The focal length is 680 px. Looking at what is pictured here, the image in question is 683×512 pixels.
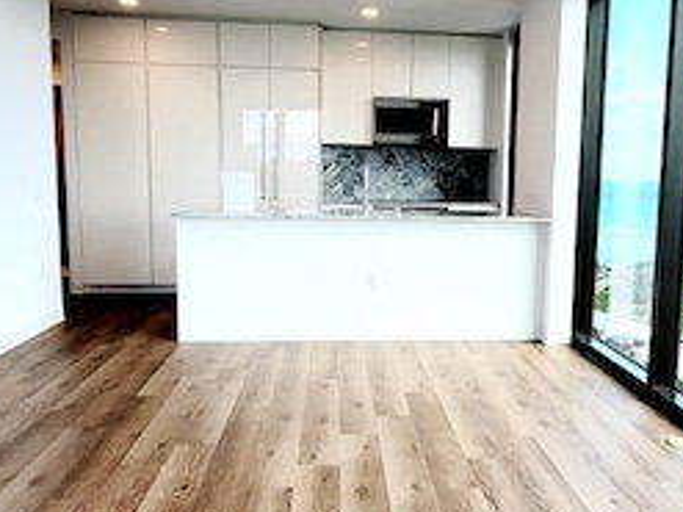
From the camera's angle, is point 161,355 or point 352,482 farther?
point 161,355

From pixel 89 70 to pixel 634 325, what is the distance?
5024 mm

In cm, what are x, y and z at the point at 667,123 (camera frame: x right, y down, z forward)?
(167, -67, 332)

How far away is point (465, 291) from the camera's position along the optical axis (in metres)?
4.86

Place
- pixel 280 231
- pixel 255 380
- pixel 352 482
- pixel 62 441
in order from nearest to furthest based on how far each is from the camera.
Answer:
pixel 352 482 < pixel 62 441 < pixel 255 380 < pixel 280 231

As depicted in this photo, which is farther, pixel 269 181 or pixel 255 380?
pixel 269 181

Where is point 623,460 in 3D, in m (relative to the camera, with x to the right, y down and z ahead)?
(1.18, 0.85, 2.69)

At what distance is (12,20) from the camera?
15.3ft

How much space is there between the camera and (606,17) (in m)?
4.32

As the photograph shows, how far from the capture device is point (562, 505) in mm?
2318

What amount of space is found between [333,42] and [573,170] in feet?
9.35

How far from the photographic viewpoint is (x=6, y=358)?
175 inches

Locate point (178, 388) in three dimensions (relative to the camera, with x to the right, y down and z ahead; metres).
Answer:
(-0.85, 0.72, 3.77)

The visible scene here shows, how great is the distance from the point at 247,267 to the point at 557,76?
2474 millimetres

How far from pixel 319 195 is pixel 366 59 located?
1332 mm

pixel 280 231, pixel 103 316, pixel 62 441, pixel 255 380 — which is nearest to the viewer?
pixel 62 441

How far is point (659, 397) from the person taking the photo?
328 centimetres

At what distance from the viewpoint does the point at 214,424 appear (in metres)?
3.19

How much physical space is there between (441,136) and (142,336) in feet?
10.8

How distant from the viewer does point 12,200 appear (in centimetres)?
466

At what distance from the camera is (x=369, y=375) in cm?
399

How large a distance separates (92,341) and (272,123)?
101 inches

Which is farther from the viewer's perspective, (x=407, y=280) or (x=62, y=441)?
(x=407, y=280)
